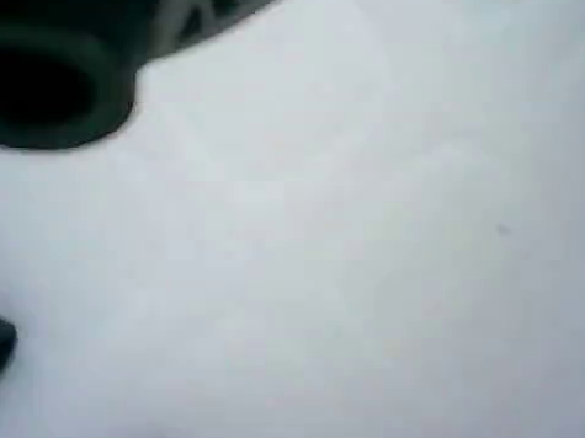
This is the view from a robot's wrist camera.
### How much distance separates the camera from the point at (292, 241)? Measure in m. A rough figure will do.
0.33

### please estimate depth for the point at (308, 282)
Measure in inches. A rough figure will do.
13

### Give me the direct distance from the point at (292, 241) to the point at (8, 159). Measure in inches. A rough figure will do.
6

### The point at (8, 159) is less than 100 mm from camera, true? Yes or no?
No.

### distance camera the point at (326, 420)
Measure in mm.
332

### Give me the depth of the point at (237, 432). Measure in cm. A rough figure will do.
32

